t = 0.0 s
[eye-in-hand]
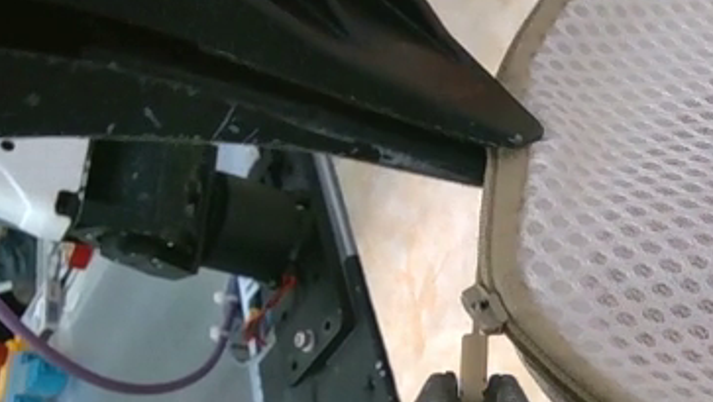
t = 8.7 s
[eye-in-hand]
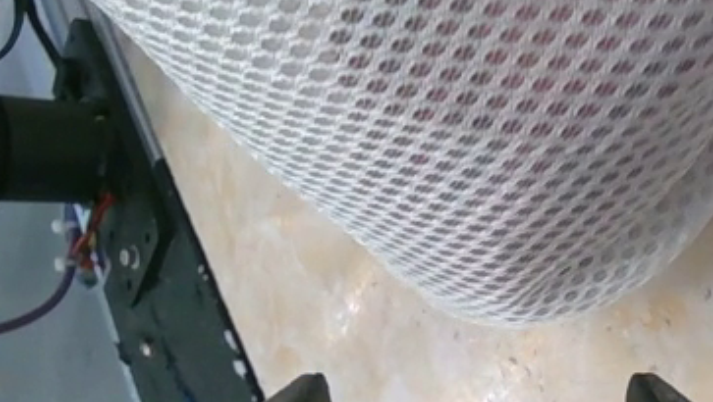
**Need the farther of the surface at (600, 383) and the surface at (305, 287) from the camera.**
the surface at (305, 287)

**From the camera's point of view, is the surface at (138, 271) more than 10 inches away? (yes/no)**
yes

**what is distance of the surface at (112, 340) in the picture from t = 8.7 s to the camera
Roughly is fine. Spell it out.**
twenty-two inches

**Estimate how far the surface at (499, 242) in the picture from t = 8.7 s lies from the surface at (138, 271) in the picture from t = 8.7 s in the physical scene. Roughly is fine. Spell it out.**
fifteen inches

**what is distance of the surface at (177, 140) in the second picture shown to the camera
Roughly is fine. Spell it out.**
twenty inches

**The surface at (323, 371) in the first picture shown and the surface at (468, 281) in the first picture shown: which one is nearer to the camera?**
the surface at (468, 281) in the first picture shown

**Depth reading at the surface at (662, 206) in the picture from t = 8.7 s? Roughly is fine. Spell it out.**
seven inches

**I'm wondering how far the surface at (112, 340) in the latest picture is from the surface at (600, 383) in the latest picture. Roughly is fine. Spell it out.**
sixteen inches

